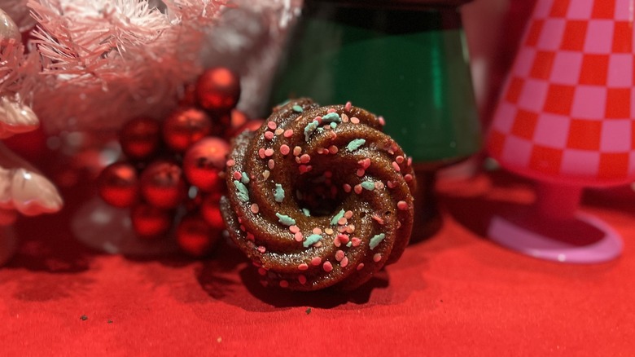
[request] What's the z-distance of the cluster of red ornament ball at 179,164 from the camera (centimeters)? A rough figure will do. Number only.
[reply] 39
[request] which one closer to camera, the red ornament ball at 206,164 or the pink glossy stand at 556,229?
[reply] red ornament ball
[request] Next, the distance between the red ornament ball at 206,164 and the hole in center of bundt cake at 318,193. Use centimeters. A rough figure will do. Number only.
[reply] 6
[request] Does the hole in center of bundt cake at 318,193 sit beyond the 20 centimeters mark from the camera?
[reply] Yep
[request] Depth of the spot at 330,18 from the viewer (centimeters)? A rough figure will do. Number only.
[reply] 40
